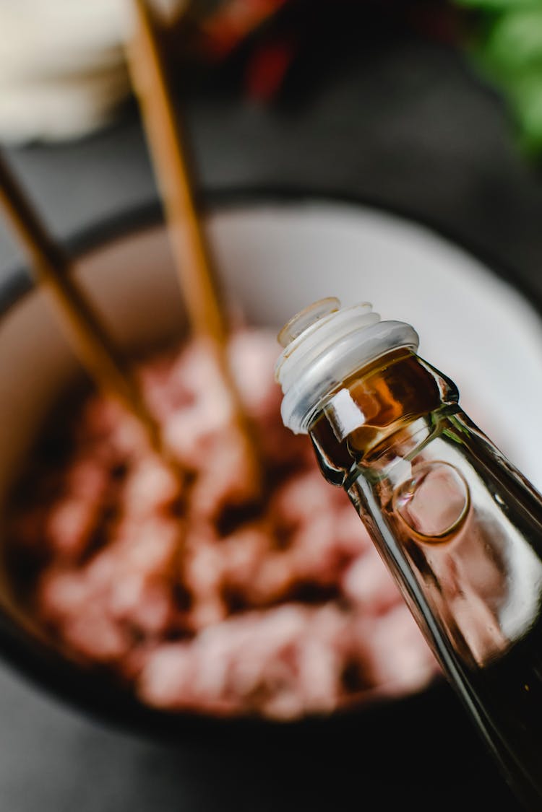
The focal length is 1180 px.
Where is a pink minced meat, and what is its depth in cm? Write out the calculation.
Location: (214, 554)
Edge pixels: (69, 434), (397, 694)
Span in the image = sqrt((397 - 69)**2 + (694 - 434)**2) = 419 px
True span ~ 13.0 cm
Distance from the camera = focal length * true span / span in the image = 1180 * 13.0 / 419 = 36.6 cm
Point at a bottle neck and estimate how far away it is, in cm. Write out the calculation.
Location: (377, 411)
Edge pixels: (317, 455), (432, 368)
Span in the image = sqrt((432 - 317)**2 + (455 - 368)**2) = 144 px
True span ~ 2.8 cm
Distance from the camera = focal length * true span / span in the image = 1180 * 2.8 / 144 = 22.9 cm
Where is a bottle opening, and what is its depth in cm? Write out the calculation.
Location: (330, 353)
Edge pixels: (281, 407), (379, 314)
Span in the image = sqrt((379 - 281)**2 + (407 - 314)**2) = 135 px
True span ~ 2.5 cm
Distance from the camera = focal length * true span / span in the image = 1180 * 2.5 / 135 = 21.9 cm
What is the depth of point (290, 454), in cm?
40.0
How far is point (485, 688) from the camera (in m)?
0.231
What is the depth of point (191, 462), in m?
0.397
